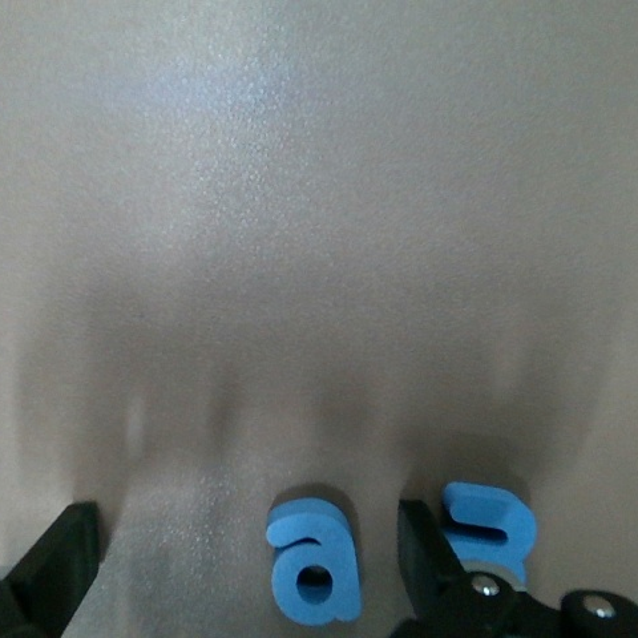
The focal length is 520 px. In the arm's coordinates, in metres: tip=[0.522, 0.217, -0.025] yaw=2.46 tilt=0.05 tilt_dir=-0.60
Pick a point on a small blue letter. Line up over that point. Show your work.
Small blue letter: pixel (315, 572)
Going straight down, the gripper lands at: (248, 508)
Offset right in the image ≈ 0.021 m
Offset up in the image ≈ -0.009 m
Image right, in the arm's axes = (cos(yaw), sin(yaw)) = (cos(2.46), sin(2.46)) = (-0.777, 0.630)
Image up, in the arm's axes = (-sin(yaw), cos(yaw)) = (-0.630, -0.777)
Move = offset right × image right + offset up × image up = 0.021 × (-0.777, 0.630) + (-0.009) × (-0.630, -0.777) = (-0.011, 0.020) m
New position = tip + move = (0.522, 0.217) + (-0.011, 0.020) = (0.511, 0.237) m
Length of the move = √((-0.011)² + 0.020²) = 0.023 m
Lined up before the move (within 0.02 m)? 0.023 ≥ 0.02, so no
